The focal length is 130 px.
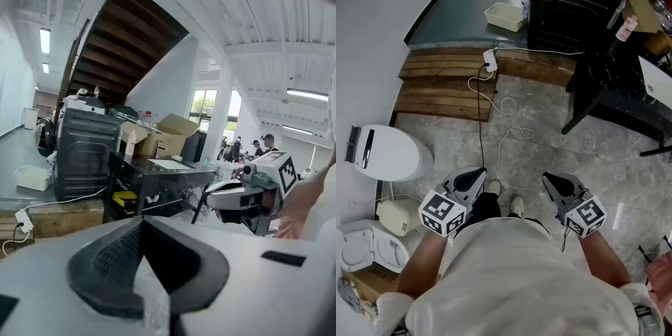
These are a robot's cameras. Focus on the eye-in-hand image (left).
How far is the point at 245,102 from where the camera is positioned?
3302 millimetres

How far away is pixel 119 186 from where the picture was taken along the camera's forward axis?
1.38 meters

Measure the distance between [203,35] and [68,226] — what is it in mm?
2803

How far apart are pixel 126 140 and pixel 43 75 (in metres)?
6.02

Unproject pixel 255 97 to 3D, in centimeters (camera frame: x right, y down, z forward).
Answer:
(245.5, -178.4, 312.4)

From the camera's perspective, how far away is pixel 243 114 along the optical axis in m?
4.58

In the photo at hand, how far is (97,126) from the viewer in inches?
38.13

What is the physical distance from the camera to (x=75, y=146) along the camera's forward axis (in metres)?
0.90

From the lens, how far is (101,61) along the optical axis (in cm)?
158.3

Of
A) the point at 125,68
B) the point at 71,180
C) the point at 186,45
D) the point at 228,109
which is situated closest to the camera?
the point at 71,180

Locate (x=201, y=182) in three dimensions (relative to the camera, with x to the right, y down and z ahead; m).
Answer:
(0.331, 0.147, 1.359)

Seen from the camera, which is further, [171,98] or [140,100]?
[140,100]

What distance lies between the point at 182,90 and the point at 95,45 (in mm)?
1508

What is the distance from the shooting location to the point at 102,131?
101.8 centimetres

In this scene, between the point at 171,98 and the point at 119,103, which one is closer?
the point at 171,98

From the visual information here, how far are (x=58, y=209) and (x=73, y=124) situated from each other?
2.432 ft

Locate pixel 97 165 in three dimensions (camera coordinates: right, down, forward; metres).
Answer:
(-0.636, -0.007, 1.107)

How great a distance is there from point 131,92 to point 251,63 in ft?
8.15

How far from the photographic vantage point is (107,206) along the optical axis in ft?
3.86

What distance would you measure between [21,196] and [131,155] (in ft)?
3.57

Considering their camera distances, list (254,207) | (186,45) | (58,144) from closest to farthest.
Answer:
(254,207)
(58,144)
(186,45)

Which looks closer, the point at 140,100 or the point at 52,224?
the point at 52,224

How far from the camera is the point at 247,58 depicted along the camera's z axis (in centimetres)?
184.8
